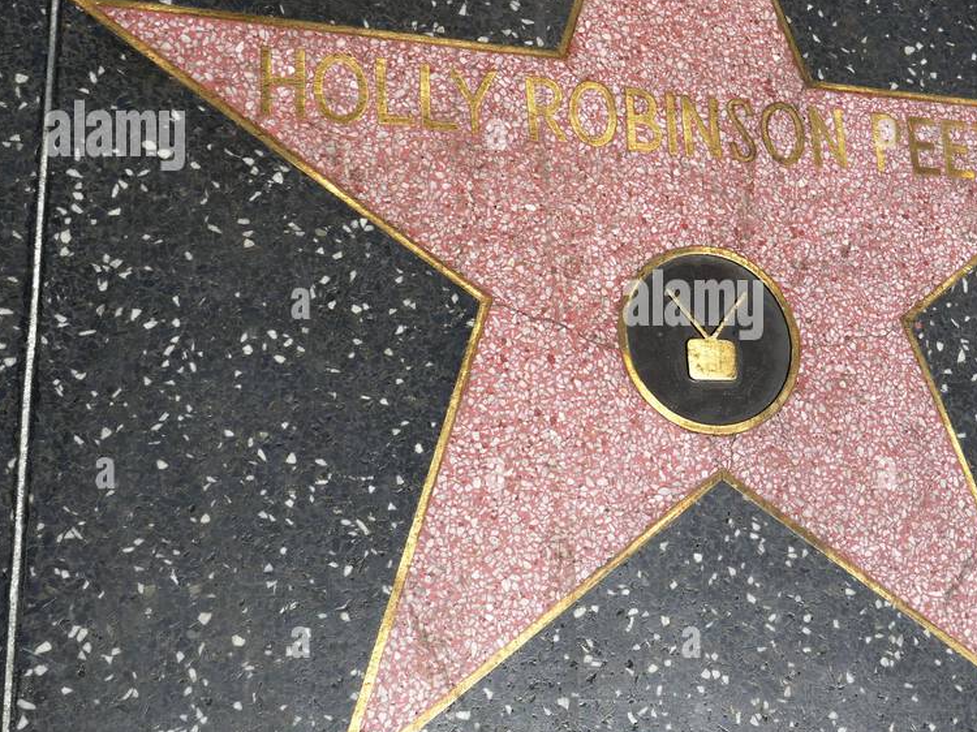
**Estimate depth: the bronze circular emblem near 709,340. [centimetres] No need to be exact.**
Its depth is about 145 centimetres.

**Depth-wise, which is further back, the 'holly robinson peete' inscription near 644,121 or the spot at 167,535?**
The 'holly robinson peete' inscription near 644,121 is farther.

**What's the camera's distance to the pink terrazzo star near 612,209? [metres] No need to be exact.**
Close to 1.46 metres.

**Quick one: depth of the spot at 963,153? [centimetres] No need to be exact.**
158 centimetres from the camera.

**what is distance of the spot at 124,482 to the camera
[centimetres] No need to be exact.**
About 130 centimetres from the camera.

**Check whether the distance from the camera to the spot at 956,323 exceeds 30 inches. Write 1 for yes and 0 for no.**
1

